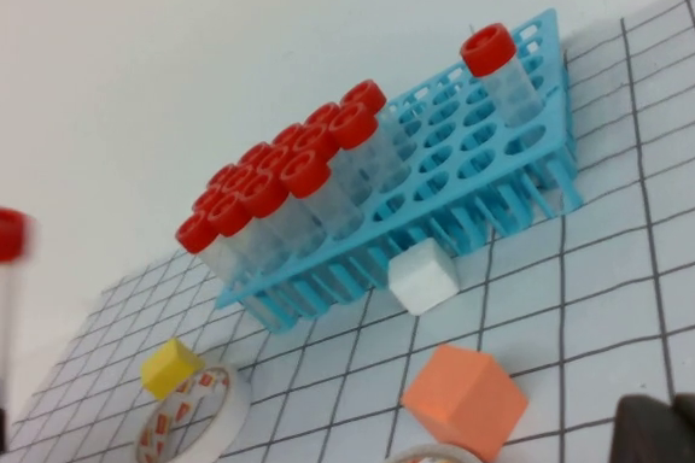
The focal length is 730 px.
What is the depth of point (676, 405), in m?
0.108
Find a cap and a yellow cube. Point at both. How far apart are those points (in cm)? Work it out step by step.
Cap: at (490, 47), depth ≈ 39.9 cm
Yellow cube: at (174, 363), depth ≈ 52.0 cm
Offset in the image plane ≈ 28.0 cm
Depth offset = 52.0 - 39.9 = 12.1 cm
Straight-line distance = √(offset in the image plane² + depth offset²) = √(28.0² + 12.1²) = 30.5 cm
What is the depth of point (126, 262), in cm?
83.8
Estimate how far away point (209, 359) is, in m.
0.563
